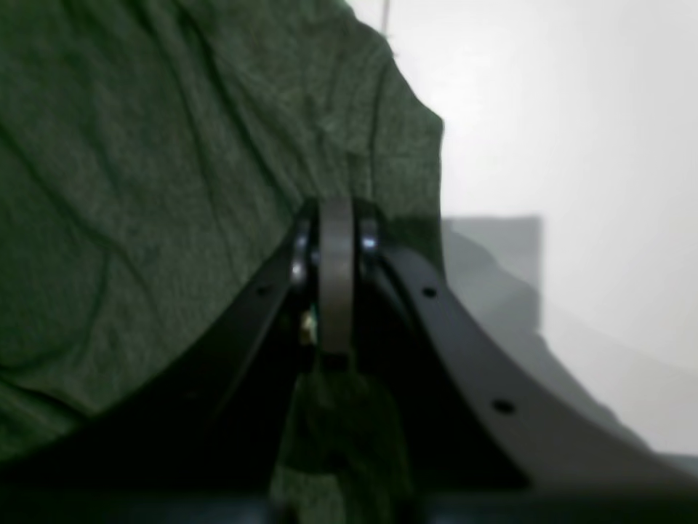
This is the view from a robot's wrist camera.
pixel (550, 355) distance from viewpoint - 4.5 in
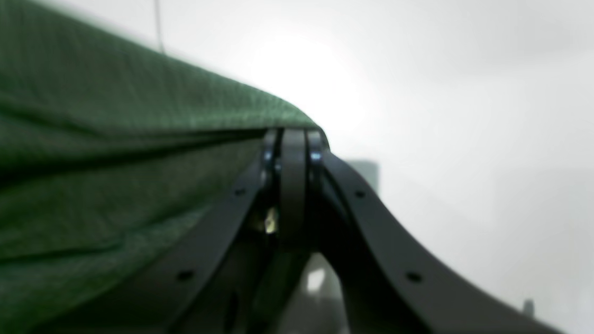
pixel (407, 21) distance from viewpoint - 4.5 in
